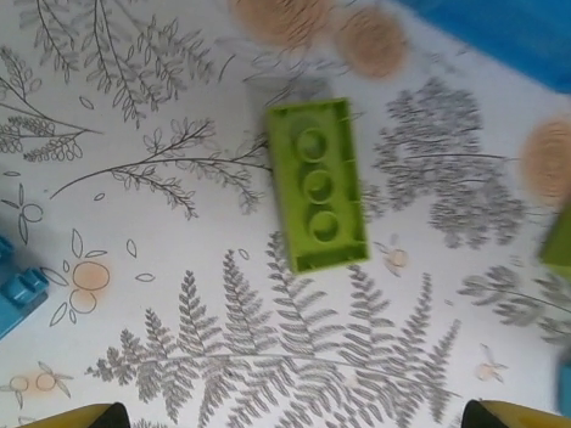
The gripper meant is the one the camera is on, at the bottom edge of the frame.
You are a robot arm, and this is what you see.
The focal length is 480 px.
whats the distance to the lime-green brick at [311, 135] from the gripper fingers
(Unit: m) 0.118 m.
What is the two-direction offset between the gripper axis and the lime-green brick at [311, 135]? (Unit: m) 0.007 m right and 0.033 m up.
